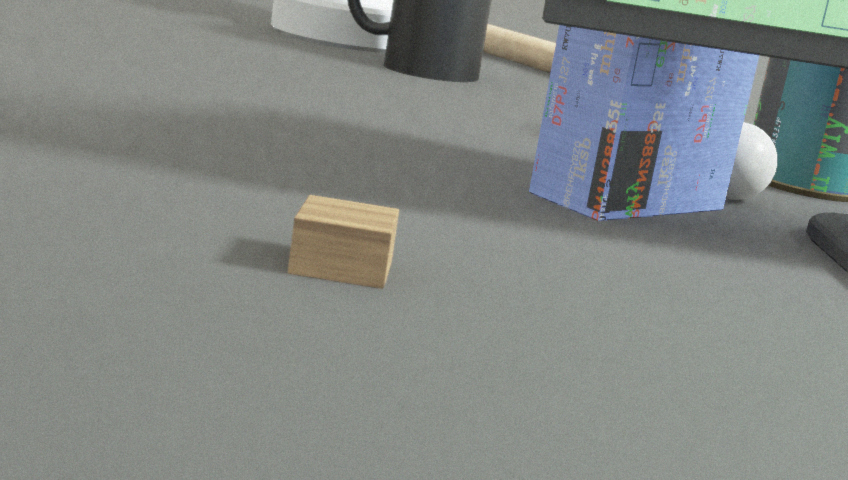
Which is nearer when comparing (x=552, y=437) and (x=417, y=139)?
(x=552, y=437)

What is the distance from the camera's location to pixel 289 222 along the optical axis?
16.63 inches

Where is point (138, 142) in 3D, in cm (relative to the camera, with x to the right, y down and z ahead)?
(-13.0, -4.4, 50.6)

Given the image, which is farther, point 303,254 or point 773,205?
point 773,205

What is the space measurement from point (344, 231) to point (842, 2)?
0.214m

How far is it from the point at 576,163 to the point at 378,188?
0.090m

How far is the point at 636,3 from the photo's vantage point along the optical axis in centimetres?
42.5

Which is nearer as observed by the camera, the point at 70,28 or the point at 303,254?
the point at 303,254

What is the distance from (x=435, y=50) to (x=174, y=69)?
20.2cm

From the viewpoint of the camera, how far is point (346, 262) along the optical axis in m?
0.364

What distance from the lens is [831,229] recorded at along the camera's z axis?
1.646ft

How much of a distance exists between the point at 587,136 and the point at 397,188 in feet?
0.286

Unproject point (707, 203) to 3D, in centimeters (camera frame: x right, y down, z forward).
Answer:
(13.7, -1.8, 54.0)

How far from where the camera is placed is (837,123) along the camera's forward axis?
59.7 centimetres

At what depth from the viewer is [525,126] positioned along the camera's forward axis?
0.691m

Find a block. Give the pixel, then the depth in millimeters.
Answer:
(343, 241), 362 millimeters

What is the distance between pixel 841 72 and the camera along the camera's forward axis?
1.935 feet

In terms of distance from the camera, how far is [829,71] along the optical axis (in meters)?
0.592
